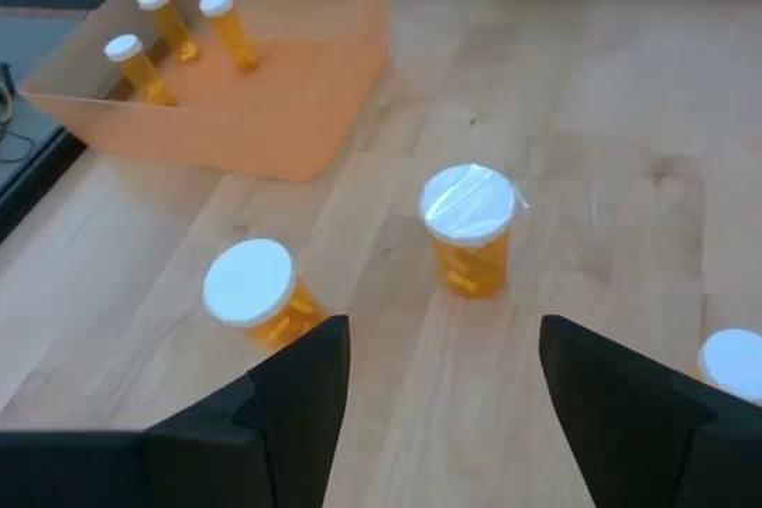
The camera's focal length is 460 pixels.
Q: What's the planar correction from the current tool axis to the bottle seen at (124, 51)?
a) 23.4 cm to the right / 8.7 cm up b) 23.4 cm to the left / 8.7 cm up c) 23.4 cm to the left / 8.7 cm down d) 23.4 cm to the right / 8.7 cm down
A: b) 23.4 cm to the left / 8.7 cm up
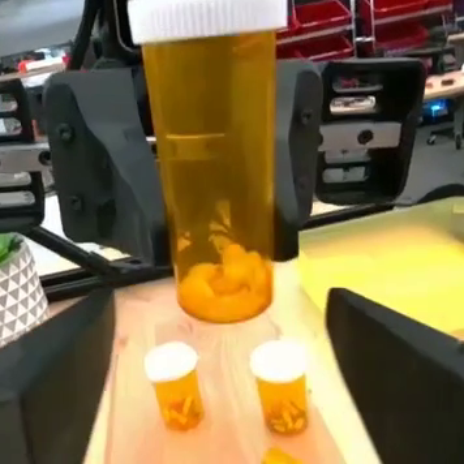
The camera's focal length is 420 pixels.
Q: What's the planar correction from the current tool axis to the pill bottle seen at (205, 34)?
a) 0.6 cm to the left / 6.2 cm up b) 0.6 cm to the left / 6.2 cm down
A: a) 0.6 cm to the left / 6.2 cm up
